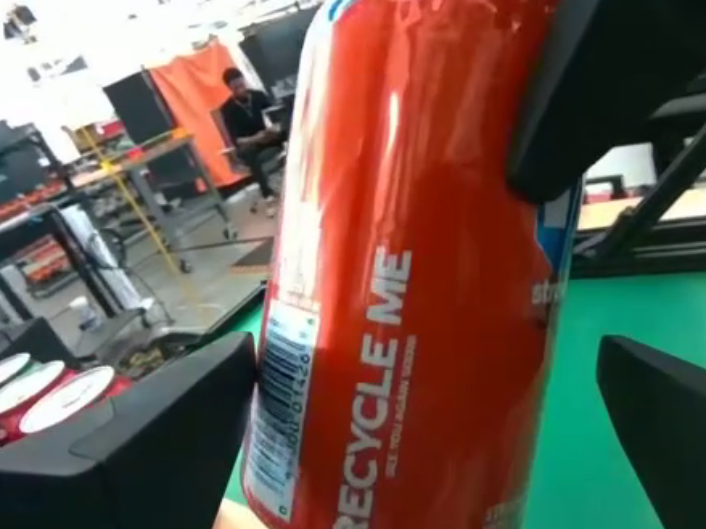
### So how far is the can seen at (415, 261) from the spot at (2, 134) in metres?
approx. 3.75m

### How far is the spot at (230, 442) from where the picture was taken in metres?
approx. 0.09m

### I'd like the distance from the camera to the spot at (52, 36). [metres]
approx. 4.97m

### depth from camera for the can seen at (415, 261)
[metres]
approx. 0.09m

